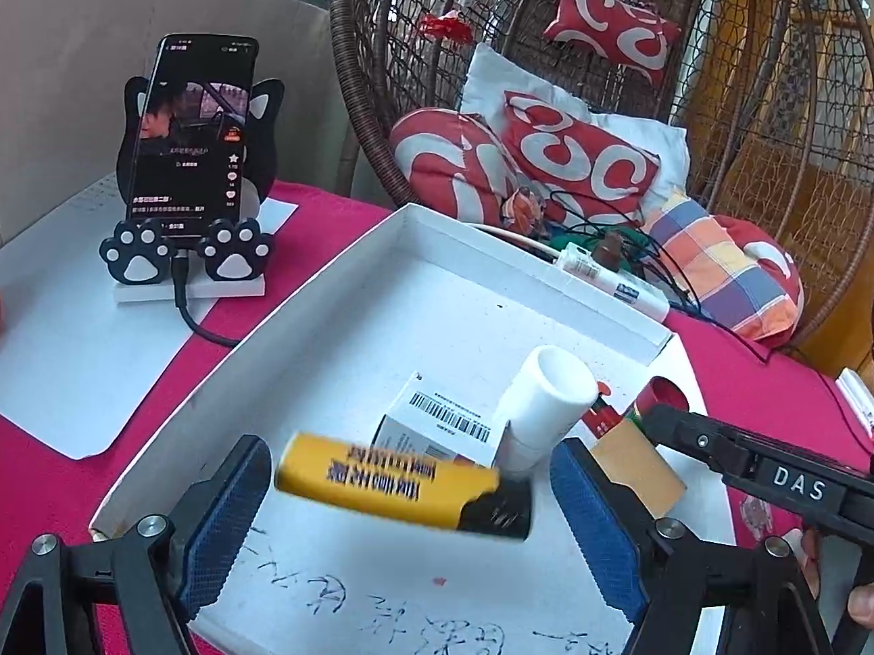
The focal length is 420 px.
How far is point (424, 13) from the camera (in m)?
0.555
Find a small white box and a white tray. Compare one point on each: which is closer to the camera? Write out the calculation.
Small white box: at (424, 419), depth ≈ 16.5 cm
White tray: at (462, 645), depth ≈ 12.4 cm
Comparison: 12.4 < 16.5
Closer: white tray
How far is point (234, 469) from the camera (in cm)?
9.1
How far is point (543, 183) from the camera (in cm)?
71.5
